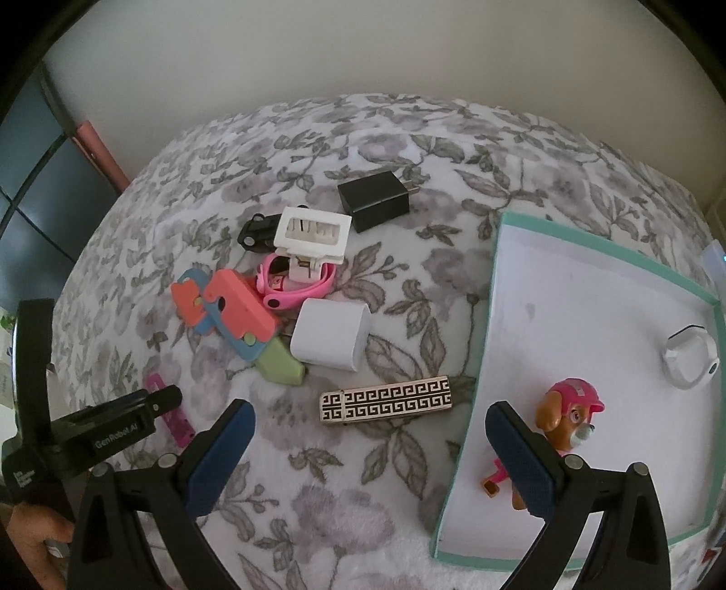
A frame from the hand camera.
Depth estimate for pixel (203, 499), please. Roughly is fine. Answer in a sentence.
From where the picture was taken, pixel (203, 499) is about 59 mm away.
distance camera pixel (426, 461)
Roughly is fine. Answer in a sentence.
The estimated depth of pixel (426, 461) from the camera is 151 mm.
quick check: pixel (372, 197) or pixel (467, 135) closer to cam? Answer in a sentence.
Checking pixel (372, 197) against pixel (467, 135), the one with less depth is pixel (372, 197).
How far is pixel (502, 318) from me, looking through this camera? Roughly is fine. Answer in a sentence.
From the viewpoint of this photo, pixel (502, 318) is 176 mm away.
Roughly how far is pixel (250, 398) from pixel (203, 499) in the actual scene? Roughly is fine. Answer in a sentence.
Between pixel (250, 398) and pixel (203, 499), the distance is 132 mm.
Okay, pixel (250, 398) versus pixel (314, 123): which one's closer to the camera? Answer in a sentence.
For pixel (250, 398) versus pixel (314, 123), closer to the camera is pixel (250, 398).
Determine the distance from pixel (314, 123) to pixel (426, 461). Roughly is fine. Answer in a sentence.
The actual distance between pixel (314, 123) and pixel (426, 461) is close to 453 mm.
